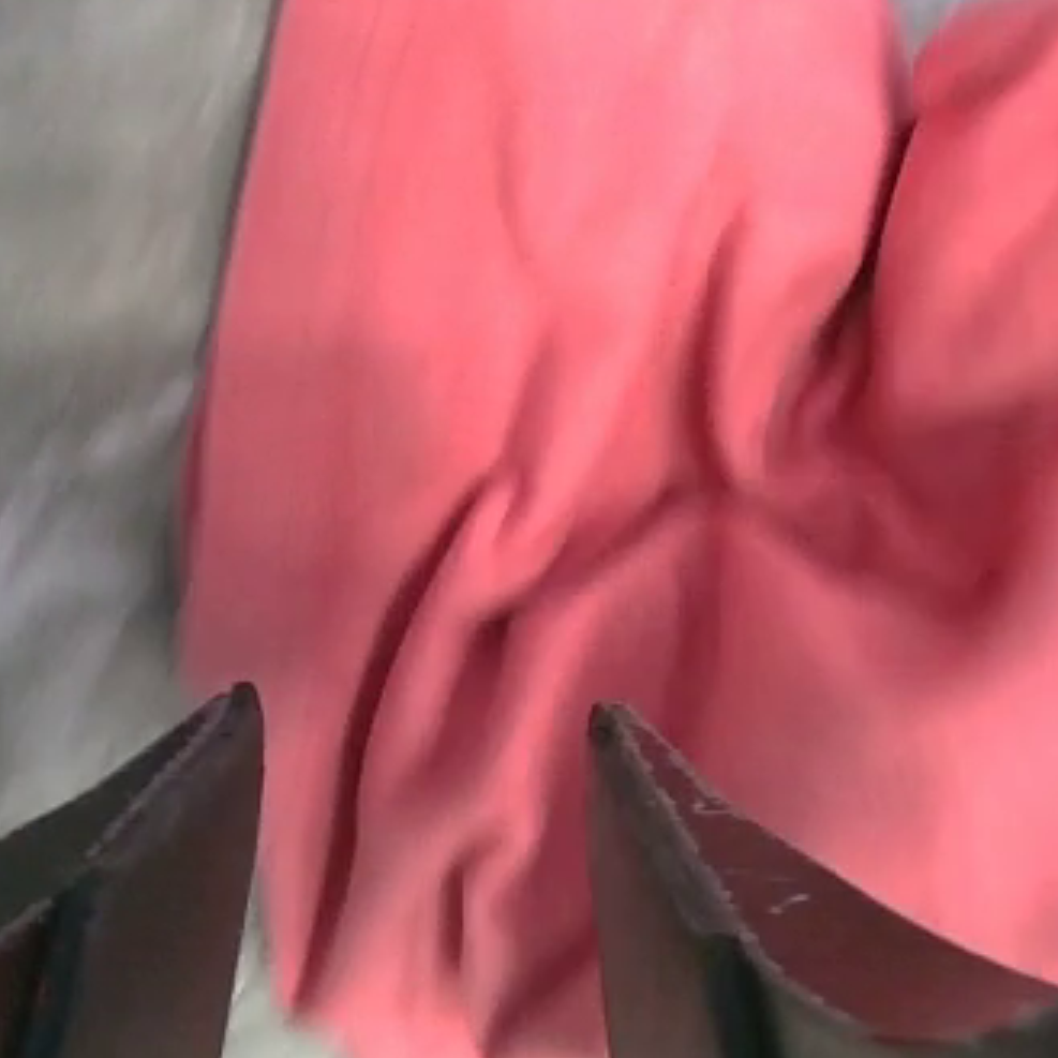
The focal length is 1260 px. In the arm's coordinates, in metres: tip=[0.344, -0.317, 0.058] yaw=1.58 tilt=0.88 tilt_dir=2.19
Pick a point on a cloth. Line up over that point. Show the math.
Cloth: at (995, 432)
Spot straight below the gripper: (224, 615)
Offset right in the image ~ 0.137 m
Offset up in the image ~ 0.008 m
Image right, in the arm's axes = (cos(yaw), sin(yaw)) = (cos(1.58), sin(1.58)) = (-0.009, 1.000)
Image up, in the arm's axes = (-sin(yaw), cos(yaw)) = (-1.000, -0.009)
Move = offset right * image right + offset up * image up = 0.137 * (-0.009, 1.000) + 0.008 * (-1.000, -0.009) = (-0.009, 0.137) m
Target = tip + move = (0.344, -0.317) + (-0.009, 0.137) = (0.335, -0.180) m
Distance to move = sqrt((-0.009)**2 + 0.137**2) = 0.137 m
Already lined up (within 0.02 m)? 0.137 >= 0.02, so no
